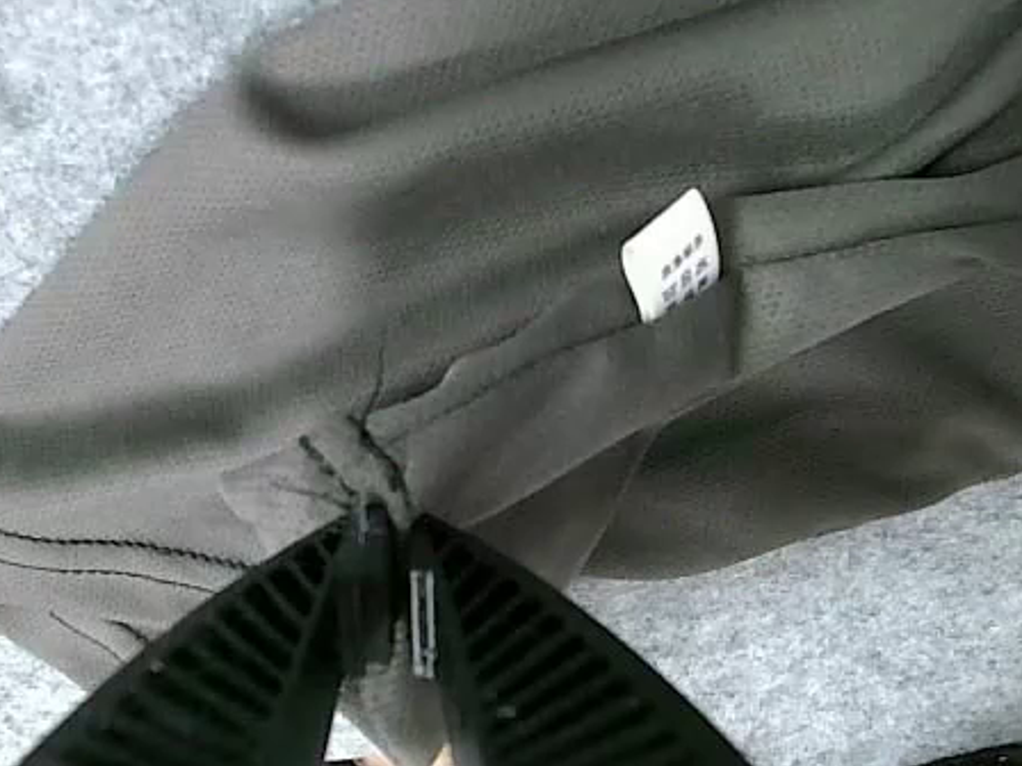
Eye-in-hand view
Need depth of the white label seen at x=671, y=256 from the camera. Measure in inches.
It's 6.6 in away.
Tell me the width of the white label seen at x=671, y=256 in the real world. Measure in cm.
About 1.6 cm, judging by the image.
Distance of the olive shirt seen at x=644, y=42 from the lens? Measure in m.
The depth is 0.154 m.
